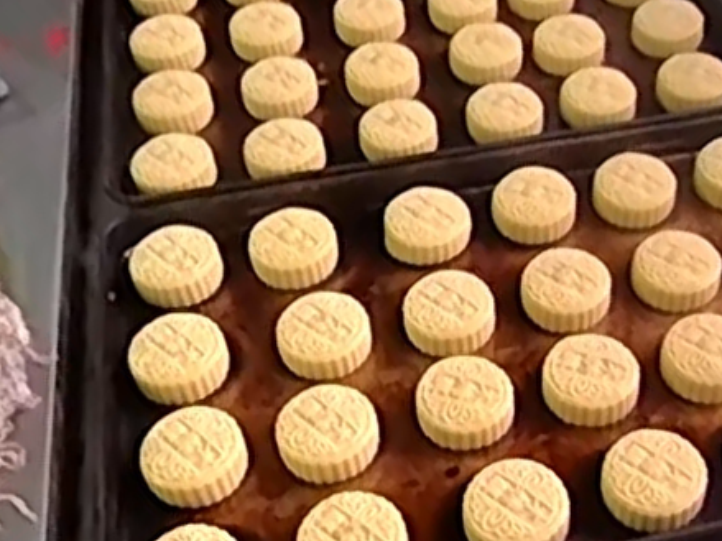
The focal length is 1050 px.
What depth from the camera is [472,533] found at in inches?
25.55

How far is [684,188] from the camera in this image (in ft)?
2.96

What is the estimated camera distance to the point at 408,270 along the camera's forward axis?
84.9 centimetres

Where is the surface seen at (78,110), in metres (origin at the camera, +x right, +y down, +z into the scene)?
(-0.245, -0.138, 0.999)

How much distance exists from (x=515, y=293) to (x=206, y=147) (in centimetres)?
31.2

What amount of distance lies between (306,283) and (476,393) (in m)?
0.19

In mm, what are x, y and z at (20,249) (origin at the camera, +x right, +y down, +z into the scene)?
(-259, -13, 867)

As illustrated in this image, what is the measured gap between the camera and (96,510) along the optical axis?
0.71 meters

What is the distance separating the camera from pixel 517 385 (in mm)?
754

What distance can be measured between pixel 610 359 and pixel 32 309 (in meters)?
0.42

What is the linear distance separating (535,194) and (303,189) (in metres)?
0.19

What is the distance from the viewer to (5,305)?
773 millimetres

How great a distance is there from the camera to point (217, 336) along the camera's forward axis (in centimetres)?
79.4

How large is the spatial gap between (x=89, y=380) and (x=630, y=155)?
0.47 meters

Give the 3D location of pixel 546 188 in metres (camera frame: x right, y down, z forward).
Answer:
(0.155, -0.067, 0.859)

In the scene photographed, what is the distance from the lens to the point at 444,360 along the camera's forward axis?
29.49 inches

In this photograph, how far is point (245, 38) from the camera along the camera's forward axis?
1.05 metres

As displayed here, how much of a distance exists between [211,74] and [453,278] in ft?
1.18
